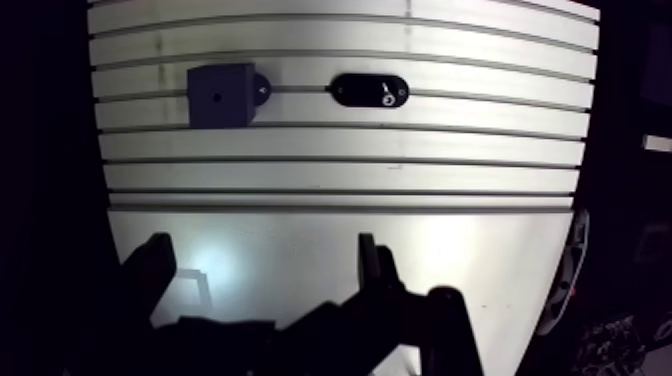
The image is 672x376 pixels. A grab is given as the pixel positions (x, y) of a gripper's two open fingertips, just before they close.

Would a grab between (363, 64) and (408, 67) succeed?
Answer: No

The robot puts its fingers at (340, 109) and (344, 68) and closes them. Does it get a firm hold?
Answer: No

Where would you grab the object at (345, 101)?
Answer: [[358, 119], [364, 59]]

